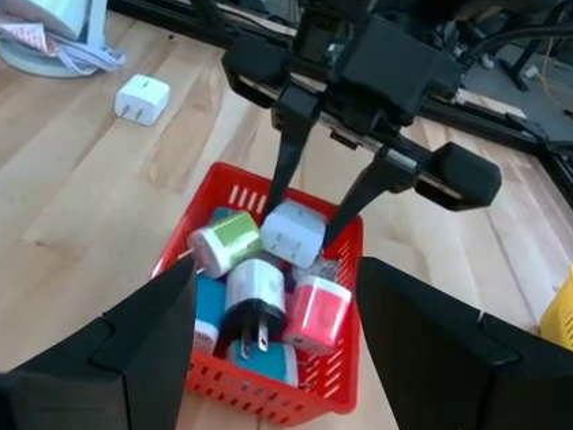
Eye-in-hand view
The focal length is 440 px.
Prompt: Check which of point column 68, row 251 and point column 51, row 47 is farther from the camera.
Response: point column 51, row 47

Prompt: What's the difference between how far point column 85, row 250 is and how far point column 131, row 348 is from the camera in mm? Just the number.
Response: 226

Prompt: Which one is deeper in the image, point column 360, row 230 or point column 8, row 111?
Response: point column 8, row 111

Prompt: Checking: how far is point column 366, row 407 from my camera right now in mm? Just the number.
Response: 281

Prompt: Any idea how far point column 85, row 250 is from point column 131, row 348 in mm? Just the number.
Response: 253

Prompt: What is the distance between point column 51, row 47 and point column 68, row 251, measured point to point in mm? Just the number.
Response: 226

